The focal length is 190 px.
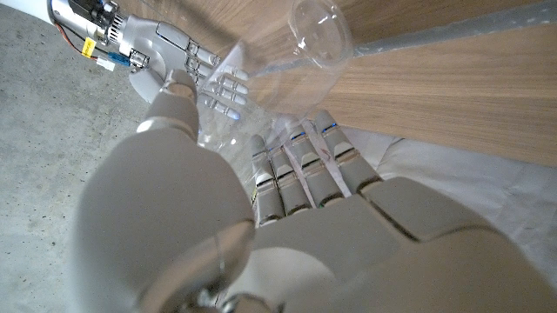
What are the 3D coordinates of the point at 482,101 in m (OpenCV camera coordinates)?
(0.233, -0.062, 0.217)

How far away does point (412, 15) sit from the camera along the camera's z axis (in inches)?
6.67

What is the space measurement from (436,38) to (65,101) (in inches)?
34.61

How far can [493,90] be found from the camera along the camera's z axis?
19.8cm

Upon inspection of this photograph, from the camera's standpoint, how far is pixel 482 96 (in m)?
0.211

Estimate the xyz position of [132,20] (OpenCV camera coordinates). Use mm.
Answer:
(-209, -192, 286)

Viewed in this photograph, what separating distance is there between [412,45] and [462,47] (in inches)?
1.57

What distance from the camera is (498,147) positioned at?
27.9 centimetres

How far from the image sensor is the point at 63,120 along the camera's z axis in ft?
1.939

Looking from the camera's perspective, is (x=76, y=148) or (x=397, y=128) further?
(x=76, y=148)

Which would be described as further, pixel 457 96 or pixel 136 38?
pixel 136 38

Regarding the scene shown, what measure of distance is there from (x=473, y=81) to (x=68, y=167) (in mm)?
975

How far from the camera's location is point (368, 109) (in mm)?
378

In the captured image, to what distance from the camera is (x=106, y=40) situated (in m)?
0.278

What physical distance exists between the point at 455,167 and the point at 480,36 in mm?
260

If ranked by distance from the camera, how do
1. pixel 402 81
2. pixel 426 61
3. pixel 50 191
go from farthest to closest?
pixel 50 191 > pixel 402 81 > pixel 426 61

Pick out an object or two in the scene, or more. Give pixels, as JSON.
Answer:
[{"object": "bottle", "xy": [239, 87]}]

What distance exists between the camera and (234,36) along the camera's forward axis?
37.9 cm
